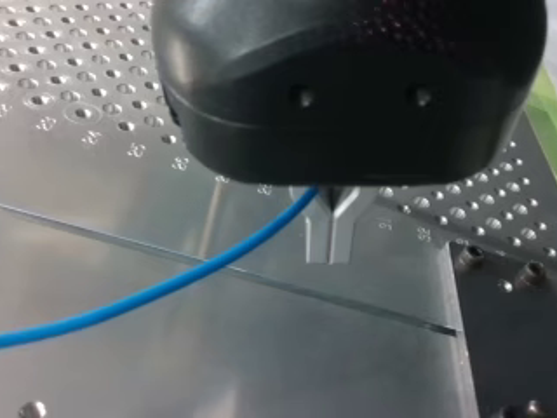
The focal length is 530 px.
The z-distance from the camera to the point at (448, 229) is 10 inches.
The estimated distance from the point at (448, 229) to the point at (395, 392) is 4 inches.
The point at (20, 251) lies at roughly 7 inches from the camera.
